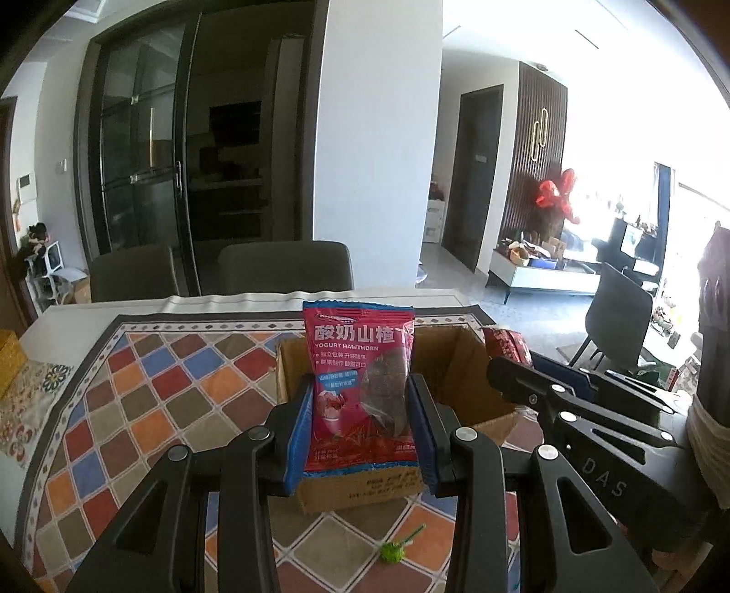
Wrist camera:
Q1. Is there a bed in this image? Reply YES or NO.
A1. NO

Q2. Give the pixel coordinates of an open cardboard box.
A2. (461,361)

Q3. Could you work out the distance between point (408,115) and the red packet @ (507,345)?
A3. 139.1 cm

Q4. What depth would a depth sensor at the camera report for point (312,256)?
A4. 72.8 cm

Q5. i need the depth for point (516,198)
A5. 216.9 cm

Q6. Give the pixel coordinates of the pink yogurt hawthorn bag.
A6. (358,361)

